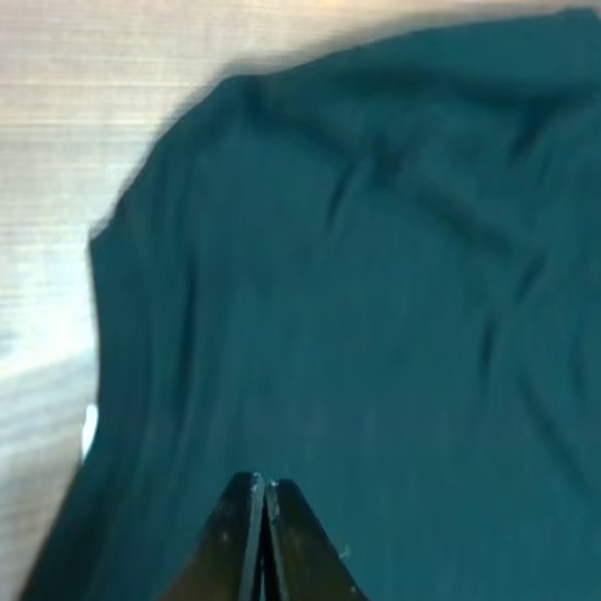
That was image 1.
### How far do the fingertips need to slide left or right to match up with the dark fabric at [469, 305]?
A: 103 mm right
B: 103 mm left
A

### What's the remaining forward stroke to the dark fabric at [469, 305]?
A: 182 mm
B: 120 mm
A

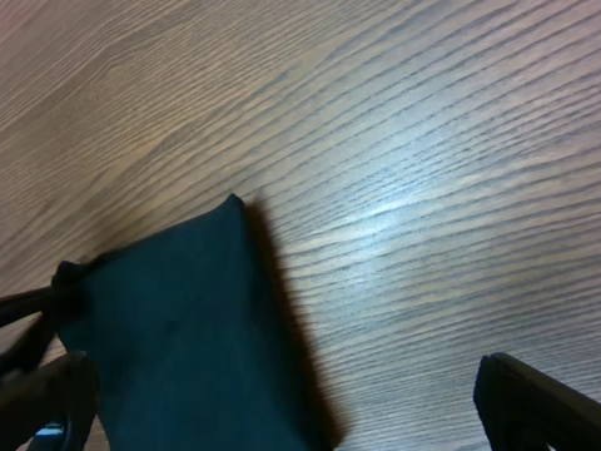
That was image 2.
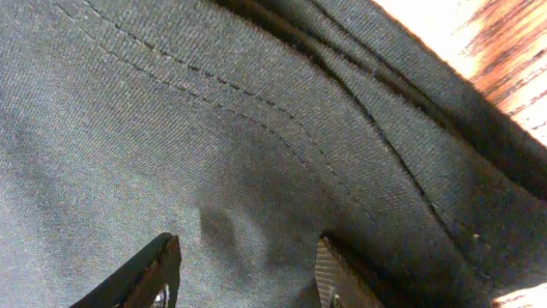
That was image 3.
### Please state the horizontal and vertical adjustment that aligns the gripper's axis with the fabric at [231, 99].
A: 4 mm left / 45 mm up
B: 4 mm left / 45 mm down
A

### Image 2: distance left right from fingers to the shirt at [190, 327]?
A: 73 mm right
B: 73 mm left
B

